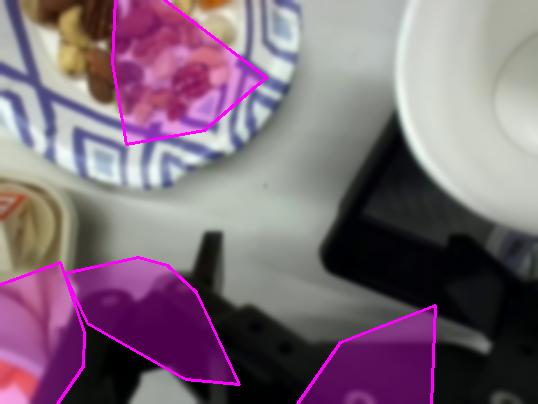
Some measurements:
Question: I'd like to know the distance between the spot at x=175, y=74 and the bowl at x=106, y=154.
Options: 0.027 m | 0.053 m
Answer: 0.053 m

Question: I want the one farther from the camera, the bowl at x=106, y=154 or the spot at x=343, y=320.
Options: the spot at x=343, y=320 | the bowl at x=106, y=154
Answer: the spot at x=343, y=320

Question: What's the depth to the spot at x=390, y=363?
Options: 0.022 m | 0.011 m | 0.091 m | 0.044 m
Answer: 0.091 m

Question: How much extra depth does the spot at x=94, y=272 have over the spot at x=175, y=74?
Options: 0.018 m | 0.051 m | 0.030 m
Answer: 0.051 m

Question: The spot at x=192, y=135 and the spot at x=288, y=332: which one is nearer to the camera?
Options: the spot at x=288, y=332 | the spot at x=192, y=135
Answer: the spot at x=288, y=332

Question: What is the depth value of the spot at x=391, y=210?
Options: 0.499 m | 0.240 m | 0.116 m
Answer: 0.240 m

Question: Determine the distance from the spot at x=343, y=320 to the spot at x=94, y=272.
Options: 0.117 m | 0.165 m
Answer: 0.165 m

